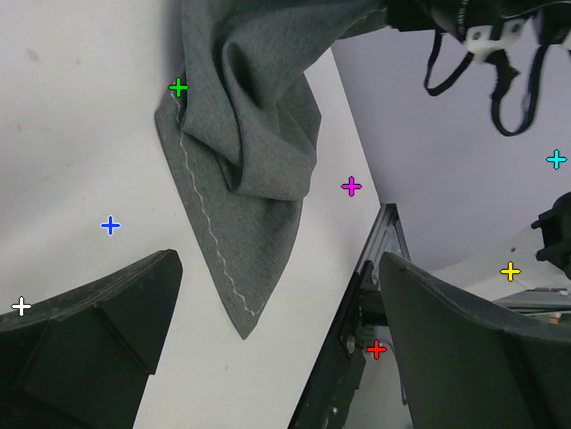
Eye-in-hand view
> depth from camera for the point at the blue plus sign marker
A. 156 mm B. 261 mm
B
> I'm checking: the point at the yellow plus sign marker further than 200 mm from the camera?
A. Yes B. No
A
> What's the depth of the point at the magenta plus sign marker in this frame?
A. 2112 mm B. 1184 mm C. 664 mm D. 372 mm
C
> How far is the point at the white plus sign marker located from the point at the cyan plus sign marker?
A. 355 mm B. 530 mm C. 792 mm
C
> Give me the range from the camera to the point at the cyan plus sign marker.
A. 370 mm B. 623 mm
B
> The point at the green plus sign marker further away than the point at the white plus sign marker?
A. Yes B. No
A
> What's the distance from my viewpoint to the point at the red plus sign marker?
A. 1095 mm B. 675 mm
B
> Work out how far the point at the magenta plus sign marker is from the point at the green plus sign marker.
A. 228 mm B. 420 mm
B
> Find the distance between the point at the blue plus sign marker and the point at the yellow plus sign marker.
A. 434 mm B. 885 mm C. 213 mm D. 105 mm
A
